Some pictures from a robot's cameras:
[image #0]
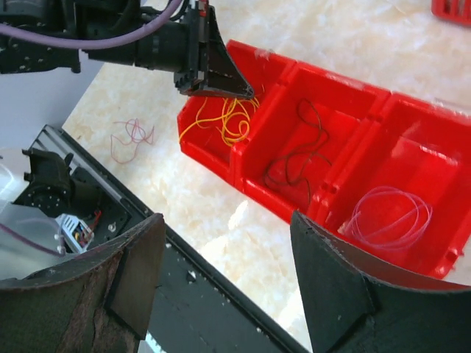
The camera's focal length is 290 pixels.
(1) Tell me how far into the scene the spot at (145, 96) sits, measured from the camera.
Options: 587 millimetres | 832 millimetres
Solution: 587 millimetres
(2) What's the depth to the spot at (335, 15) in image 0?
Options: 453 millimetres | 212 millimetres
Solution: 453 millimetres
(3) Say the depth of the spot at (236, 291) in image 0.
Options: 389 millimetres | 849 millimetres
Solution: 389 millimetres
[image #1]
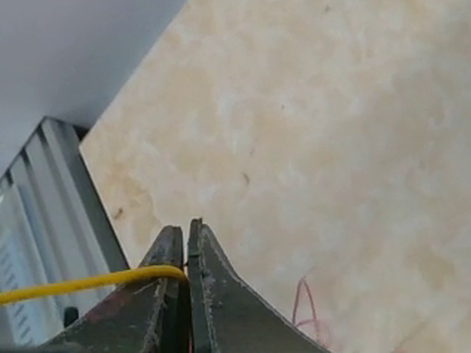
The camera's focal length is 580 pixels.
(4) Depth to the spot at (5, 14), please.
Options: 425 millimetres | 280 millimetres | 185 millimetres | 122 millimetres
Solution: 425 millimetres
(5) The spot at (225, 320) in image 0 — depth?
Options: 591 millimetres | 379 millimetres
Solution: 379 millimetres
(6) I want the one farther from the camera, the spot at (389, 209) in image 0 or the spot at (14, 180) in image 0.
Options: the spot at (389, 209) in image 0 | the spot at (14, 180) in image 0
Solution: the spot at (14, 180) in image 0
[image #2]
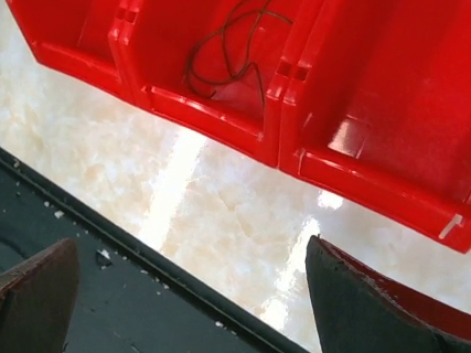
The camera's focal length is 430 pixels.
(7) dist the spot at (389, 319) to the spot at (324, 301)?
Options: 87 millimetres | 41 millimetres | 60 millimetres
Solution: 41 millimetres
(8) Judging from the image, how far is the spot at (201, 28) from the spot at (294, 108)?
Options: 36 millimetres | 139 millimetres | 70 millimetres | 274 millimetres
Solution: 139 millimetres
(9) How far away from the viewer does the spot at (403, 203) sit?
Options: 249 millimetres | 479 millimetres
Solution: 249 millimetres
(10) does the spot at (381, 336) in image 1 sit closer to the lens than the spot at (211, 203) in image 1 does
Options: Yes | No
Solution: Yes
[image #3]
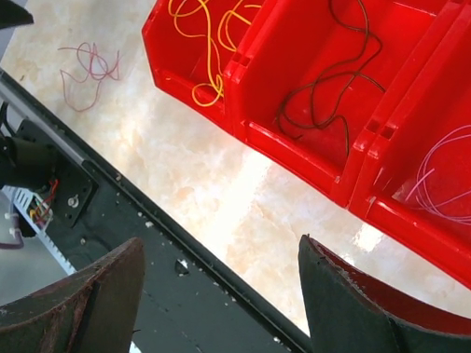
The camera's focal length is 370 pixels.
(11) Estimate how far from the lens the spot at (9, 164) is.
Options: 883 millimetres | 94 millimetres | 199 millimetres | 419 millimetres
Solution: 419 millimetres
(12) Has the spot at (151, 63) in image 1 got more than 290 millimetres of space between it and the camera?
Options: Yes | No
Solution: Yes
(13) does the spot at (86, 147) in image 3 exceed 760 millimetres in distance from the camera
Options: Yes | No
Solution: No
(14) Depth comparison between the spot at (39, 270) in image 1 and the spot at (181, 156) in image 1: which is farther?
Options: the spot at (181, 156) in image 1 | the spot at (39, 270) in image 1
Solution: the spot at (39, 270) in image 1
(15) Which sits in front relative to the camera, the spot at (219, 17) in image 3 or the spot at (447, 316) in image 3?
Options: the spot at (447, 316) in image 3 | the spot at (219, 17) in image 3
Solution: the spot at (447, 316) in image 3
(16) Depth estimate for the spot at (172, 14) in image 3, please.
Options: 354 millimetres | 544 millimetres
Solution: 354 millimetres
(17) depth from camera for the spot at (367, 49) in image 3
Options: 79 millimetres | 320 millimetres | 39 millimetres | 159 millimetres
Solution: 320 millimetres
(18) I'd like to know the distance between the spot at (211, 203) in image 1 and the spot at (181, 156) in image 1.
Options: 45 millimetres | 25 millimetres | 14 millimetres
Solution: 45 millimetres
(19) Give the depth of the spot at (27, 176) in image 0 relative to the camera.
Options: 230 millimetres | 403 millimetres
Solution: 403 millimetres
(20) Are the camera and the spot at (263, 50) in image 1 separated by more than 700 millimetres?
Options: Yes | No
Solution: No
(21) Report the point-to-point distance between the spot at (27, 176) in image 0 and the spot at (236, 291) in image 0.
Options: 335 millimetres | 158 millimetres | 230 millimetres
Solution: 335 millimetres
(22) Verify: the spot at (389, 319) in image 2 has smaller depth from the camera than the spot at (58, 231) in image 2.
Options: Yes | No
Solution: Yes
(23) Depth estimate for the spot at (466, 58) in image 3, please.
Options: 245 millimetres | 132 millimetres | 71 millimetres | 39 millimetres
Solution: 245 millimetres
